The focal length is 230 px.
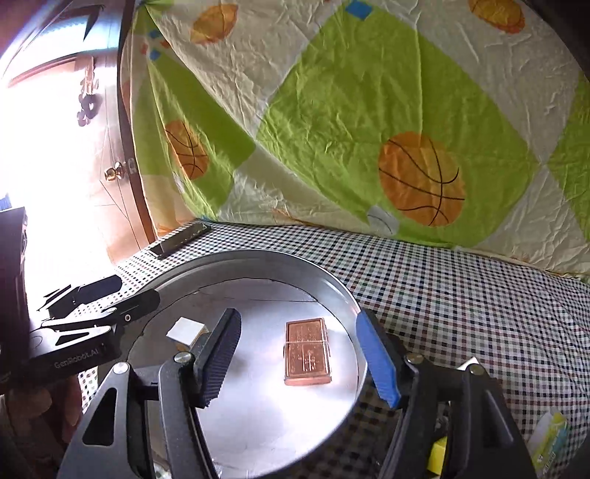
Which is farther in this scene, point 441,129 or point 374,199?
point 374,199

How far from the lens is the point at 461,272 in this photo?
0.997 feet

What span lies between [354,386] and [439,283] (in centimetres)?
21.5

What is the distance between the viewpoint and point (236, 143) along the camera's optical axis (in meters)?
0.42

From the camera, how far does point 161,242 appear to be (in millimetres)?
483

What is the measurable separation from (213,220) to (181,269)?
291 mm

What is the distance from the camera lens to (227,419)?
0.15 m

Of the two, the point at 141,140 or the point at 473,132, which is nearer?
the point at 473,132

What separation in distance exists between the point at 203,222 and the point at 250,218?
0.541 ft

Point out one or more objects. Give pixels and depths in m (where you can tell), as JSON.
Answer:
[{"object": "yellow-green box", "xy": [549, 438]}, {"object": "copper-coloured lighter", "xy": [306, 351], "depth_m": 0.199}, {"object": "round metal pan", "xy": [257, 258], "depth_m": 0.295}, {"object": "dark phone", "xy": [181, 240], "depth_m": 0.477}]

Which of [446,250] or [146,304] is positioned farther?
[446,250]

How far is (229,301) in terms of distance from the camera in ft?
0.96

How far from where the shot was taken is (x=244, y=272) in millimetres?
306

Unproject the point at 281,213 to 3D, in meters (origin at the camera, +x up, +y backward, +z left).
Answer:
(0.086, -0.480, 0.034)

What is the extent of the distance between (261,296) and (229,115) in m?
0.37

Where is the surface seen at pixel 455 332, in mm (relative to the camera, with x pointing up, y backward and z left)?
(-96, -215, -192)

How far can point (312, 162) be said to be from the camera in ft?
1.24

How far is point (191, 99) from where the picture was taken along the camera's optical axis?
390mm
